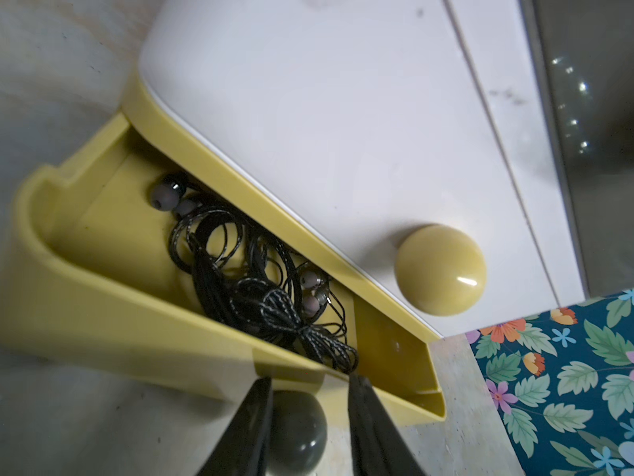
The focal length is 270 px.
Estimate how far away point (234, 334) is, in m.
0.07
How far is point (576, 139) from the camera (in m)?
0.07
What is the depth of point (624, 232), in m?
0.09
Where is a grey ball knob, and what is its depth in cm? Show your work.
Location: (299, 422)
Opposite edges: (271, 432), (326, 437)
Size in the image = sqrt((326 - 271)^2 + (437 - 432)^2) = 55 px
Physical size: about 1.8 cm
Depth = focal length * physical size / size in the image = 270 * 1.8 / 55 = 8.8 cm
